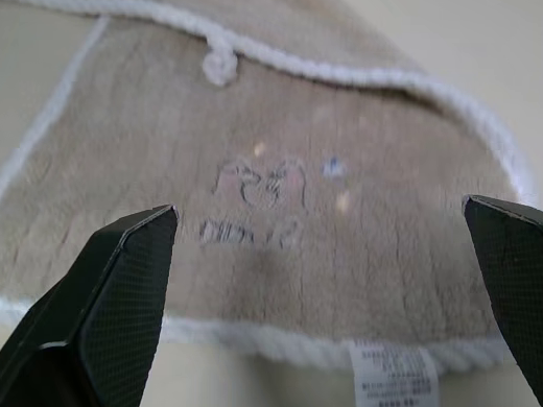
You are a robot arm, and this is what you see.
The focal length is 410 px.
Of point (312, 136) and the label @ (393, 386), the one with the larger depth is point (312, 136).
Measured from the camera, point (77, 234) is 6.0 inches away.
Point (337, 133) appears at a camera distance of 7.5 inches.
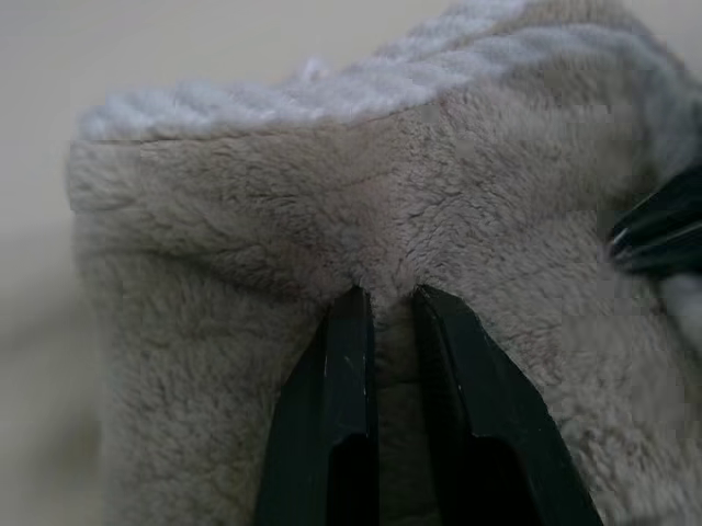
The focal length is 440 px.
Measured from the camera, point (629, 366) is 3.4 inches away.
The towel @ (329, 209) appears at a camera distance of 3.7 inches.
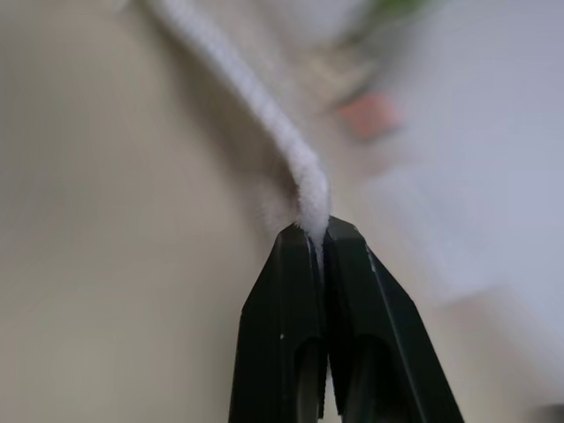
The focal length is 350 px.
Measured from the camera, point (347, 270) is 2.7 inches away.
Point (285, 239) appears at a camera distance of 3.0 inches.
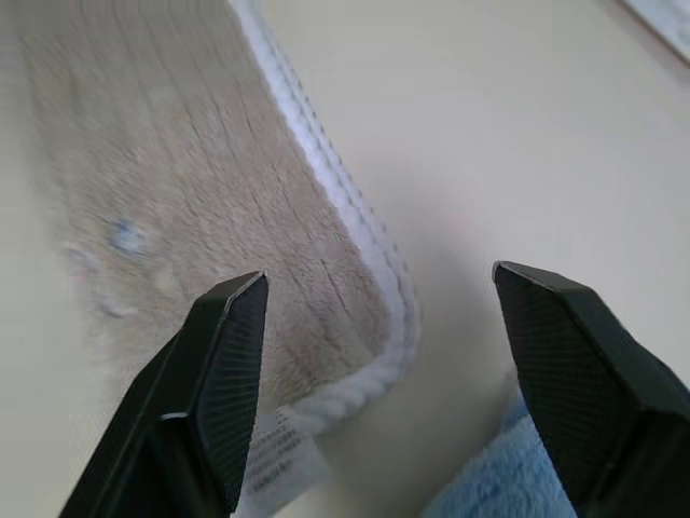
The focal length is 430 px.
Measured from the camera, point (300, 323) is 5.2 inches away.
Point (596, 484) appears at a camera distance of 2.5 inches.
